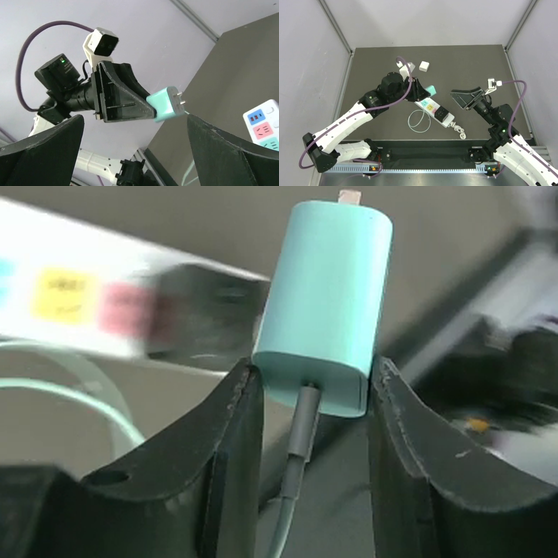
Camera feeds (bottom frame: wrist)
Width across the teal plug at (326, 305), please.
0.027 meters
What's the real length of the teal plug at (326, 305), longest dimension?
0.044 meters
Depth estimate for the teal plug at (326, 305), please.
0.126 meters
